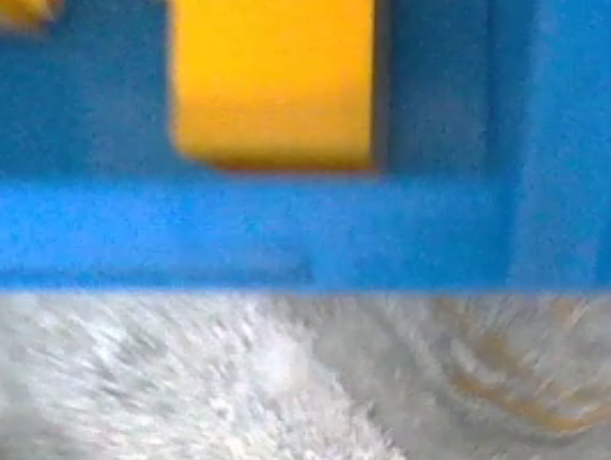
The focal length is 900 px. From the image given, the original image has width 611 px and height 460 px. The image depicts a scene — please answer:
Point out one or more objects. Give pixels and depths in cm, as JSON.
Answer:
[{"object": "blue bin", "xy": [141, 238], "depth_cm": 12.7}, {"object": "orange bricks", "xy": [272, 21], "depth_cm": 14.6}]

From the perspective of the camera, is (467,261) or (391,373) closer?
(467,261)

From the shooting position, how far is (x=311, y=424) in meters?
0.18

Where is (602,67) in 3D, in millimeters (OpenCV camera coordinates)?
(27, -15, 83)

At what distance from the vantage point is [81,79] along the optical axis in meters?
0.18

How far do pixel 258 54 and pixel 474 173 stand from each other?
0.05m

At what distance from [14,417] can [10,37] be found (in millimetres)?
75

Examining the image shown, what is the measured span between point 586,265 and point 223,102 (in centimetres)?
6.4

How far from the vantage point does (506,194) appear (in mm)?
118

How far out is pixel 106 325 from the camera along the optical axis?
0.18m

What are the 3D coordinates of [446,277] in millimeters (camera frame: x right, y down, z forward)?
(19, 6, 119)

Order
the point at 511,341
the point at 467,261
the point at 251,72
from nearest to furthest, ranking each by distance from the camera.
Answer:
the point at 467,261 → the point at 251,72 → the point at 511,341

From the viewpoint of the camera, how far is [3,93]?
187 mm

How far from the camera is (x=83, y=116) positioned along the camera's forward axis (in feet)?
0.60

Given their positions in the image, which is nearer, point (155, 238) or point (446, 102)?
point (155, 238)

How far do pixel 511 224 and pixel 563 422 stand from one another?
68 mm

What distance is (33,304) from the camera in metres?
0.19

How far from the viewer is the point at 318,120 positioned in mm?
143
